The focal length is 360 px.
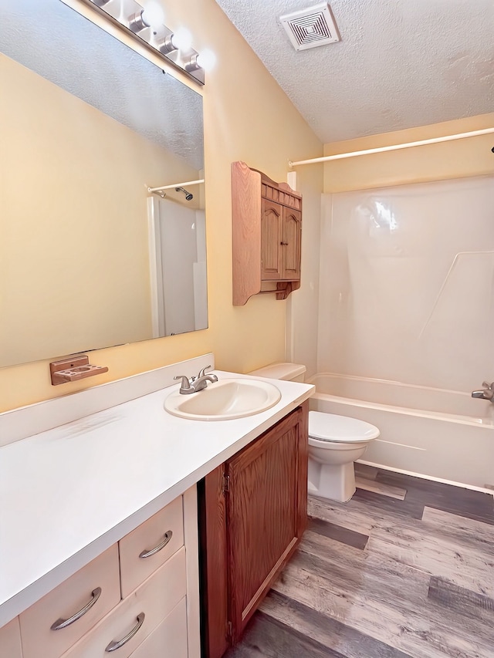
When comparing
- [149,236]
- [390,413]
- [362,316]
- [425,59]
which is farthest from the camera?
[362,316]

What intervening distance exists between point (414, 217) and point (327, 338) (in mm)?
1184

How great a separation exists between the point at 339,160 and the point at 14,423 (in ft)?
9.74

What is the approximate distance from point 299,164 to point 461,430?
200cm

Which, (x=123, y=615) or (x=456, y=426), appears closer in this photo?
(x=123, y=615)

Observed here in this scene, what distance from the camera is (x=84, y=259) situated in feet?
3.92

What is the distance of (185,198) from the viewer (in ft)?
5.28

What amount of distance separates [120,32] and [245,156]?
32.2 inches

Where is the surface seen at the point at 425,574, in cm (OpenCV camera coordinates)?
(78, 107, 160)

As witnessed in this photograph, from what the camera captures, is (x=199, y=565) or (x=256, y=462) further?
(x=256, y=462)

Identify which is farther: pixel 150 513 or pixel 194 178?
pixel 194 178

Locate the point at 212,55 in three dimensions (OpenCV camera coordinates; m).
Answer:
(-0.16, -1.29, 1.72)

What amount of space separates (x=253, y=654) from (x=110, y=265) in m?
1.44

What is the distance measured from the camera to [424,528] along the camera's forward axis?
190 centimetres

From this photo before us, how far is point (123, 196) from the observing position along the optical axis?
4.35 ft

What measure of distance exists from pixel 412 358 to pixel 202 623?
7.97ft

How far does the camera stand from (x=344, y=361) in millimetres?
3197

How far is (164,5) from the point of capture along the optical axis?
1.44 m

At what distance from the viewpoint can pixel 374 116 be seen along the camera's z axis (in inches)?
100

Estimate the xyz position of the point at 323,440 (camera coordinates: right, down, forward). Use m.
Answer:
(0.42, 0.62, 2.01)

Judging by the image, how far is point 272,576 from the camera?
4.60ft

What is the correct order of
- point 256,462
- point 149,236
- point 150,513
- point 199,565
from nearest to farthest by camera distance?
point 150,513
point 199,565
point 256,462
point 149,236

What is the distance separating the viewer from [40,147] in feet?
3.44
